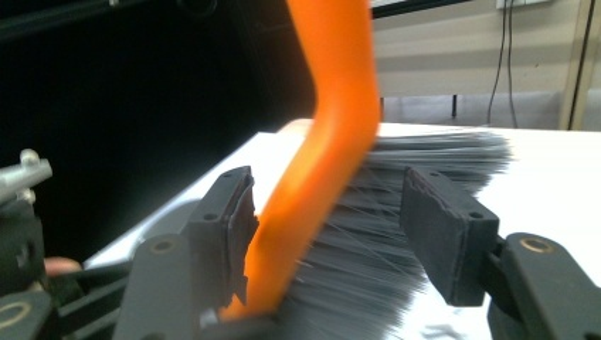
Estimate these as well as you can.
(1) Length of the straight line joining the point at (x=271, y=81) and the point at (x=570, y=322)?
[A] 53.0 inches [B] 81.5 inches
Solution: [A]
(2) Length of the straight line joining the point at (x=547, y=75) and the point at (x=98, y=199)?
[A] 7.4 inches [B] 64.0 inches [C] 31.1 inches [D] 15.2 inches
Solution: [B]
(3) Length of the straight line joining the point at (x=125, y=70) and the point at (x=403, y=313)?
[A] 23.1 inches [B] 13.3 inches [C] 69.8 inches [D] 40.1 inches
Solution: [D]
